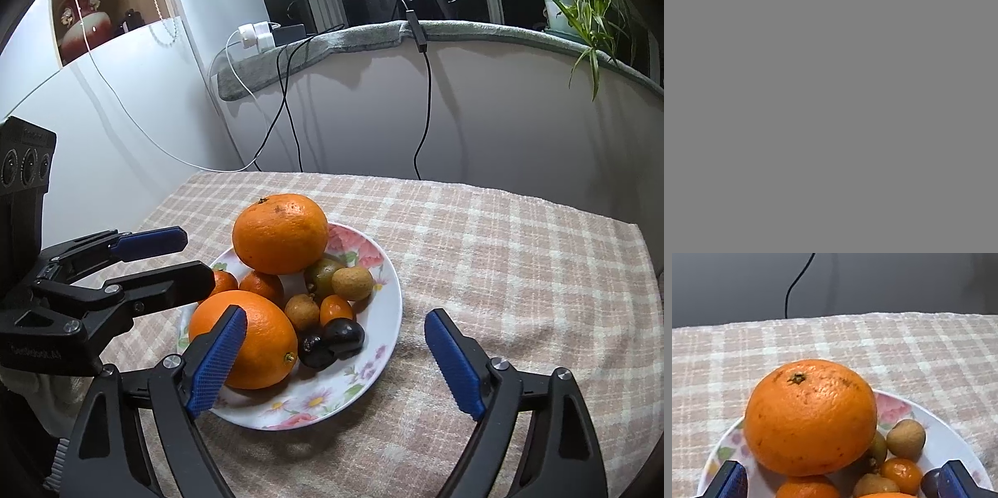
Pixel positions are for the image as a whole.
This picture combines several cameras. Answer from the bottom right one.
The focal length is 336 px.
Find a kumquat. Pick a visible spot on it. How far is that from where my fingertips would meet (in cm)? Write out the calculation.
Where the fingertips would meet: at (842, 465), depth ≈ 13.1 cm
Kumquat: at (901, 475), depth ≈ 20.3 cm
Ahead = object depth - fingertip depth = 20.3 - 13.1 = 7.2 cm
Right of the fingertips ≈ 3.7 cm
Down from the fingertips ≈ 2.6 cm
Straight-line distance = √(ahead² + right² + down²) = √(7.2² + 3.7² + 2.6²) = 8.5 cm
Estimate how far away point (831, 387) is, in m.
0.166
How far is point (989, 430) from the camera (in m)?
0.271
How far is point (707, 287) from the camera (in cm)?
43.5
